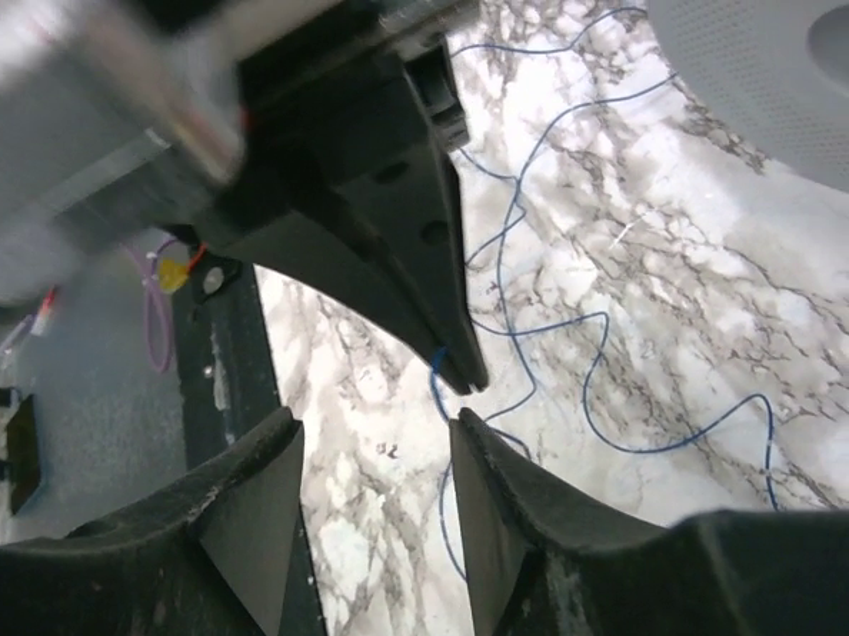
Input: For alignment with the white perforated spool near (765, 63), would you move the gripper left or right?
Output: right
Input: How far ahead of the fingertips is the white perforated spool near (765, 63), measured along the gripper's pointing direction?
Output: approx. 169 millimeters
